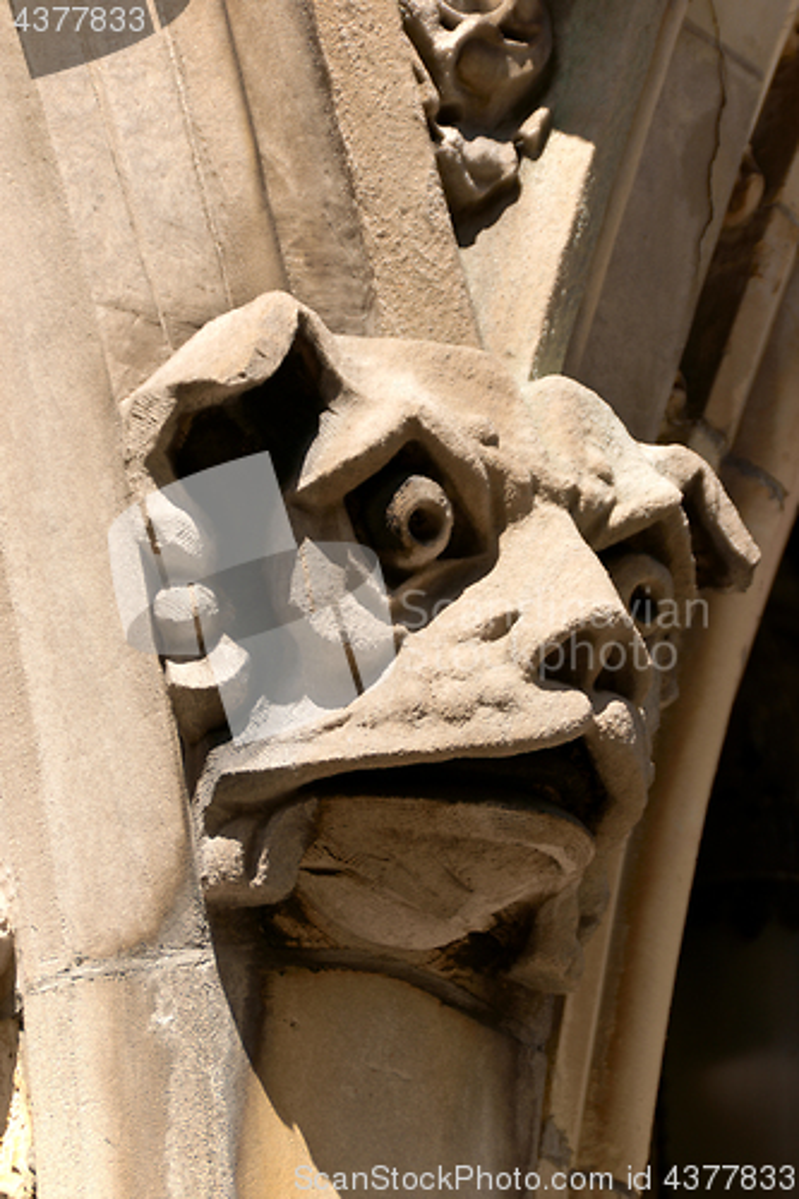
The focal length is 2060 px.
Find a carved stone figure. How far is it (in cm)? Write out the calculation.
Position in the image: (469, 639)
Edge pixels: (363, 341), (497, 993)
Apparent size = sqrt((497 - 363)^2 + (993 - 341)^2) = 666 px
Real size ≈ 40.0 cm
Depth = focal length * real size / apparent size = 2060 * 40.0 / 666 = 123.7 cm
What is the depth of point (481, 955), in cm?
140.3
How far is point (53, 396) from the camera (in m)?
1.299
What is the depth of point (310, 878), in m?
1.289
